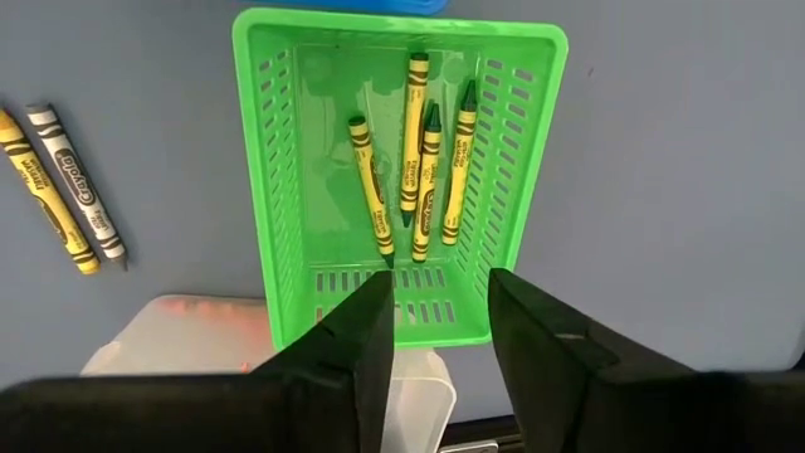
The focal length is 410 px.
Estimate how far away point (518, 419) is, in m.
0.087
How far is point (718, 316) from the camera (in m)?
0.319
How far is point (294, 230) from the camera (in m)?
0.210
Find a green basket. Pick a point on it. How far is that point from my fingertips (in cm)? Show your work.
Where the fingertips would meet: at (439, 294), depth ~ 10.9 cm
Green basket: at (289, 239), depth ~ 19.7 cm
Ahead = object depth - fingertip depth = 19.7 - 10.9 = 8.8 cm
Right of the fingertips ~ -6.3 cm
Down from the fingertips ~ -1.1 cm
Straight-line distance = sqrt(ahead**2 + right**2 + down**2) = sqrt(8.8**2 + (-6.3)**2 + (-1.1)**2) = 10.9 cm
